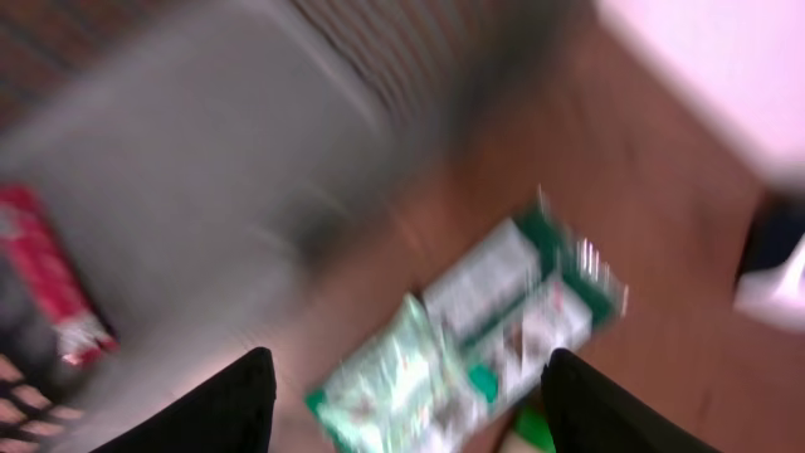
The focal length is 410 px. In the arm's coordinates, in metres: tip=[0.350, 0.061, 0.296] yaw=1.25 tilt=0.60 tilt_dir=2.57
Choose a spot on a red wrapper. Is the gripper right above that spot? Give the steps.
Red wrapper: pixel (32, 251)
Where the gripper would land: (349, 300)
Error right in the picture ≈ -0.259 m
Error up in the picture ≈ 0.040 m
Picture right, in the arm's axes = (cos(yaw), sin(yaw)) = (cos(1.25), sin(1.25)) = (0.315, 0.949)
Picture up, in the arm's axes = (-sin(yaw), cos(yaw)) = (-0.949, 0.315)
Move = error right × picture right + error up × picture up = -0.259 × (0.315, 0.949) + 0.040 × (-0.949, 0.315) = (-0.120, -0.233) m
Goal = tip + move = (0.350, 0.061) + (-0.120, -0.233) = (0.230, -0.172) m
Length of the move = √((-0.120)² + (-0.233)²) = 0.262 m
Lined up (within 0.02 m)? 0.262 ≥ 0.02, so no
